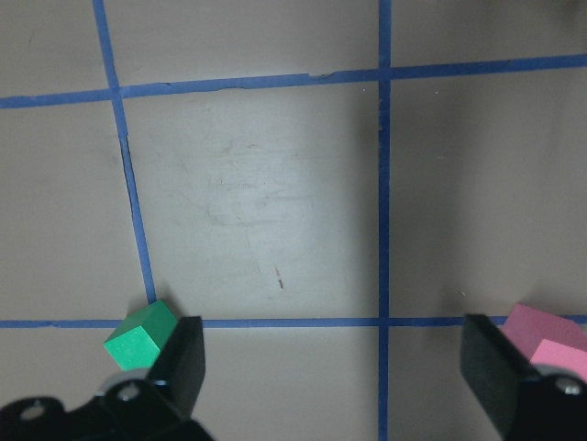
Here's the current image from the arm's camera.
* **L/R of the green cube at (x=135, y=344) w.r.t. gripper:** left
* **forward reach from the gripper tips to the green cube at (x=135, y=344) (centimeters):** 22.0
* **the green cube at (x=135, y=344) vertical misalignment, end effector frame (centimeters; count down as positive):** 12.7
